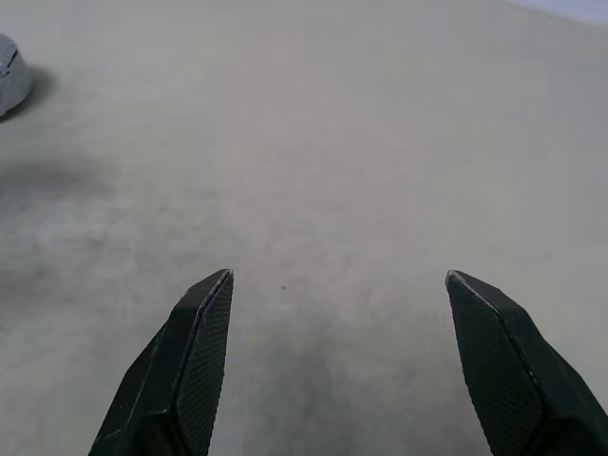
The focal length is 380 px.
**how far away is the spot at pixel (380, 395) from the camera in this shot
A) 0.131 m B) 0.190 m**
A

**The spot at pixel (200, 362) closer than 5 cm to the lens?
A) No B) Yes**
A

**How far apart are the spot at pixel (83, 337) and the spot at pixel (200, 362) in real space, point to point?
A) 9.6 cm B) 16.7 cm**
A

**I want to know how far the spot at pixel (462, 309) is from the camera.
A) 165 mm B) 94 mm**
B

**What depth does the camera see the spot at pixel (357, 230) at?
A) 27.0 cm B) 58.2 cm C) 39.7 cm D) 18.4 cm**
D

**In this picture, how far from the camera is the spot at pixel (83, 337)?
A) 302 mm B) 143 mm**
B

